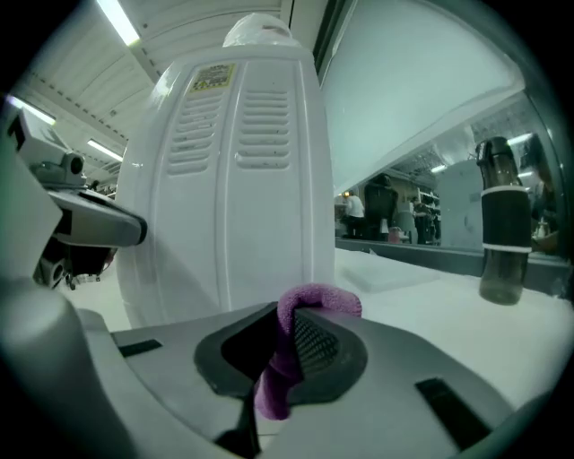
Q: How far is pixel [348, 145] to the purple cloth at [291, 345]?
A: Around 100.3 centimetres, point to point.
Q: Roughly how much farther back than pixel [239, 174] is pixel [352, 123]?
A: By about 54.1 centimetres.
Q: Any idea how far pixel [195, 210] is from pixel [347, 134]?
A: approx 101.0 centimetres
Q: What distance is the purple cloth at [291, 345] from the camera at?
A: 9.5 centimetres or so.
Q: I want to know how far pixel [347, 134] is from the camera.
A: 73.0 centimetres.
Q: is pixel [195, 210] nearer to camera compared to pixel [348, 145]
(Y/N)
A: Y.
